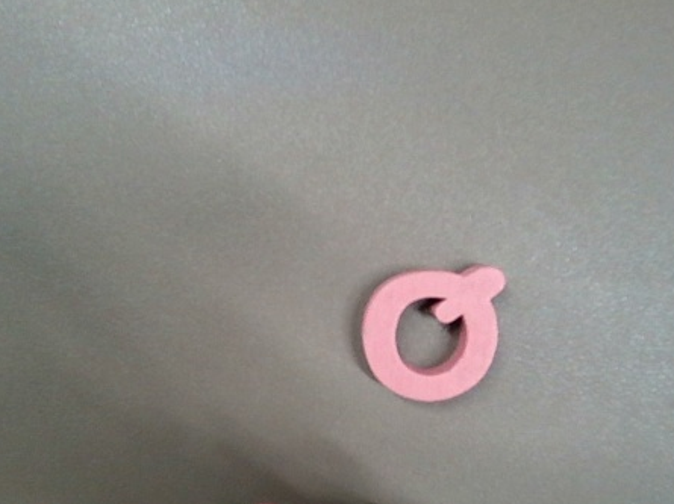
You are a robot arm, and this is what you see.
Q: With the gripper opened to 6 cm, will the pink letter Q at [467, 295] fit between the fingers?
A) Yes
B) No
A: A
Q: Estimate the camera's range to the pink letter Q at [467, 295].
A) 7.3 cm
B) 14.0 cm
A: B
